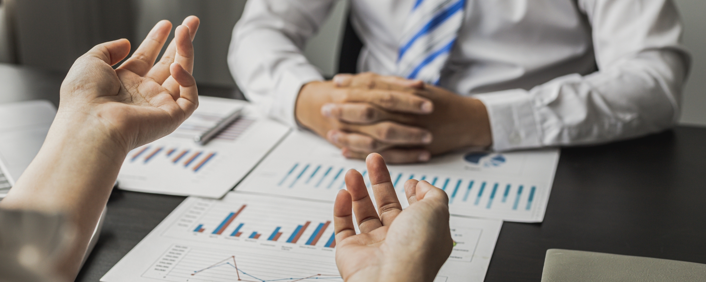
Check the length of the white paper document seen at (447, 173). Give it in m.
0.291 meters
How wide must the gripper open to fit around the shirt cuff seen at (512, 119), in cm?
6.9 centimeters
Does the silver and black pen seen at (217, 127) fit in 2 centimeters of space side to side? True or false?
true
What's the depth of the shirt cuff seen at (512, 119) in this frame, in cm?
78.4 centimeters
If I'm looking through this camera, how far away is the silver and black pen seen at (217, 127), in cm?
81.9 centimeters
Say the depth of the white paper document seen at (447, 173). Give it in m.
0.721 meters
